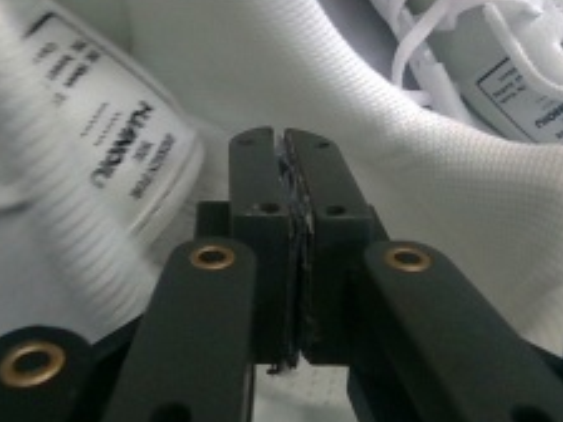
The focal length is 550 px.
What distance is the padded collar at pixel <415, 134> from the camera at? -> 135 mm
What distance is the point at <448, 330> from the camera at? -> 65 mm
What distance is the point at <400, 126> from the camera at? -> 135 mm
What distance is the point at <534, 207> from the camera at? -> 115 mm
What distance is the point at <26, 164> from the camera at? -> 97 mm
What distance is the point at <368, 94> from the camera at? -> 136 mm
